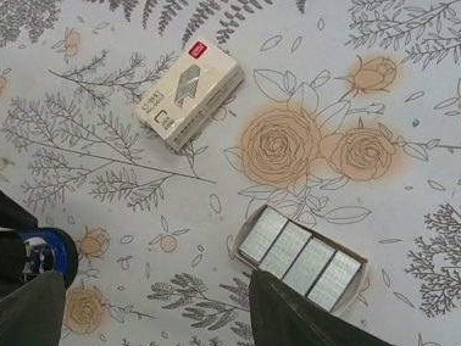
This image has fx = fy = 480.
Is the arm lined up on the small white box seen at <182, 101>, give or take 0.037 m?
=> Yes.
